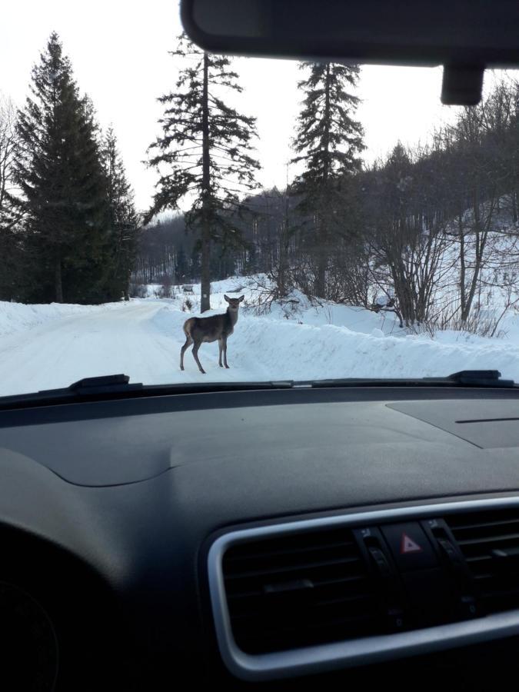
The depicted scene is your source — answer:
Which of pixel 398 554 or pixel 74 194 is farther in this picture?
pixel 74 194

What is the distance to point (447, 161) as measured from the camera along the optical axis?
1525 centimetres

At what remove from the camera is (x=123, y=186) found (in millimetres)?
54812

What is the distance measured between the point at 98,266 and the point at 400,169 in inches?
1336

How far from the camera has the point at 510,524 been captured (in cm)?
206

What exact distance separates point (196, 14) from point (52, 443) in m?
2.04

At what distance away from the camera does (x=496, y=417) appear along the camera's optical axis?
329 centimetres

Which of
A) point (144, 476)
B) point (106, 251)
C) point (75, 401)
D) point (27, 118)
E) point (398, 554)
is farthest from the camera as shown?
point (106, 251)

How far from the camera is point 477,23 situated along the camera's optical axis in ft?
7.53

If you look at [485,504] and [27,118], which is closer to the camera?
[485,504]

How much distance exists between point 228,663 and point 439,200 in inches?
589

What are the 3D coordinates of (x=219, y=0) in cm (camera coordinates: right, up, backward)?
(-15, 134, -219)

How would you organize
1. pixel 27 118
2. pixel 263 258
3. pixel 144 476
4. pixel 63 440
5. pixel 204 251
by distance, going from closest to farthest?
pixel 144 476 < pixel 63 440 < pixel 263 258 < pixel 204 251 < pixel 27 118

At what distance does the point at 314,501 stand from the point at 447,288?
1427 cm

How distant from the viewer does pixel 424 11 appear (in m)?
2.25

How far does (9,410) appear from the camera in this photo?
133 inches

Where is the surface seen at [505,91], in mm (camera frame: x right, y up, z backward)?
(6228, 6432, -14359)

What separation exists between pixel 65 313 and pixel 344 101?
19360 mm

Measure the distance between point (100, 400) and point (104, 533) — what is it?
1.87 m

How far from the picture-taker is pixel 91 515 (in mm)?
2012

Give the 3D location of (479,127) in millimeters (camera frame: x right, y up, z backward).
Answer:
(5939, 5908, -15320)

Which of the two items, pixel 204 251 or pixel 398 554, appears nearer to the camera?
pixel 398 554

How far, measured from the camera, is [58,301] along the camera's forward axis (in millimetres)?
41281
